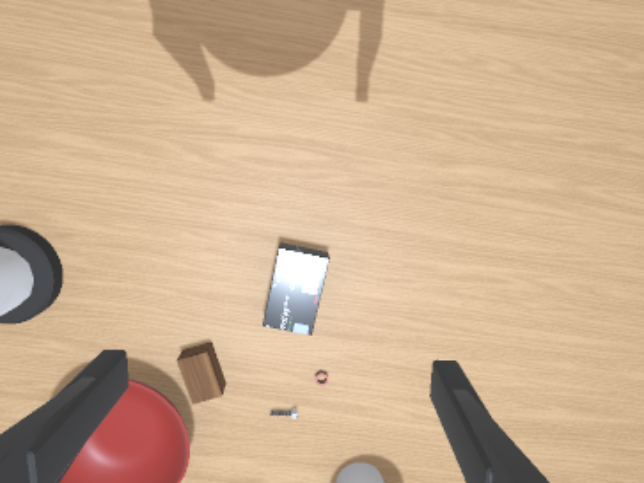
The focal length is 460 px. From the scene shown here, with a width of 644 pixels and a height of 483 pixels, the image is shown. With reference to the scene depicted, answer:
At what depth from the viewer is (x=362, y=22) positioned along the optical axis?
39.5cm

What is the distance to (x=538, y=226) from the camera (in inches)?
17.34

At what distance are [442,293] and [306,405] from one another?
17.7 centimetres

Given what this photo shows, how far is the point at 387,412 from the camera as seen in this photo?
47.2 centimetres

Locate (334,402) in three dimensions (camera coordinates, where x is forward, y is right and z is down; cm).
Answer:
(46.7, 1.2, 16.2)

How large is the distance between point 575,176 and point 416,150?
15.3 cm

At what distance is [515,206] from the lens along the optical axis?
435 mm

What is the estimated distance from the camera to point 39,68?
1.275 ft

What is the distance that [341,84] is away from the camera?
40.5cm

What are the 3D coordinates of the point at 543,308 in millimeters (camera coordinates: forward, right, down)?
(458, 218, 65)

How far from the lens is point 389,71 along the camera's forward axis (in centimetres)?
40.5

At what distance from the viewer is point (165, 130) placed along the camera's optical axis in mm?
405

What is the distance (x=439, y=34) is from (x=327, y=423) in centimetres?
38.5

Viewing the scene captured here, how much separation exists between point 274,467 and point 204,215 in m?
0.271
